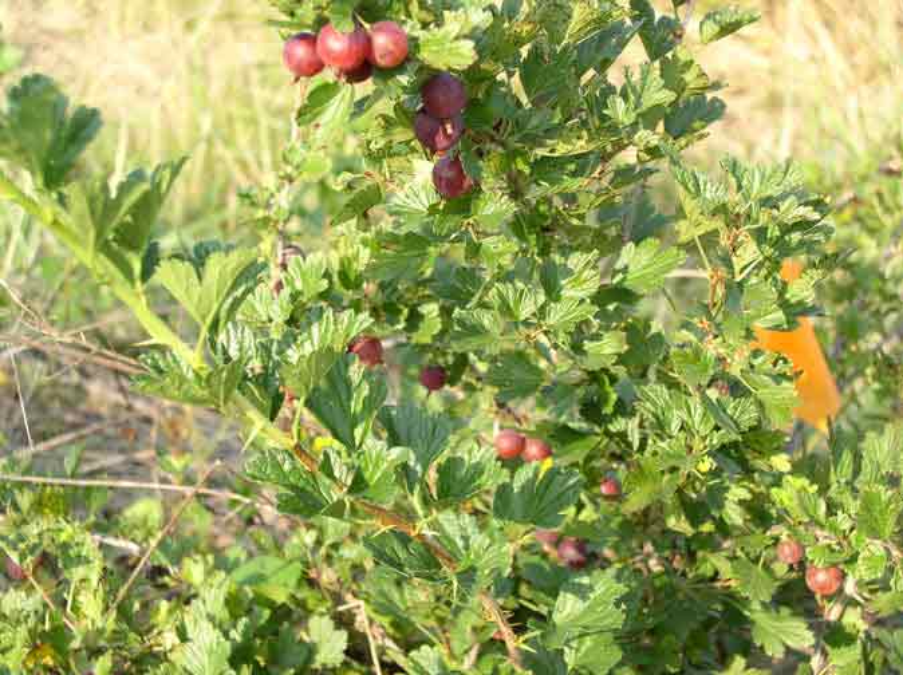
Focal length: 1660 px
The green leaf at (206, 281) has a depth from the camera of 23.7 inches.
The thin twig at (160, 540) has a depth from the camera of 30.6 inches.
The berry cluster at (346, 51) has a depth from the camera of 23.8 inches.
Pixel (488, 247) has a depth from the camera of 27.9 inches.
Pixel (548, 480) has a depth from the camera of 27.0 inches.
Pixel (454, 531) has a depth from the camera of 26.2 inches.
